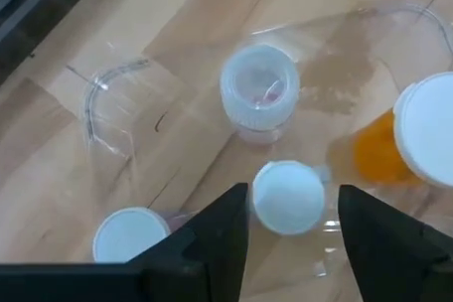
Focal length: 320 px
[INFO] planar fingertip move to the round white cap at <259, 84>: 1.3 cm to the left / 3.2 cm up
[INFO] the round white cap at <259, 84> approach-axis distance ahead of gripper: 3.2 cm
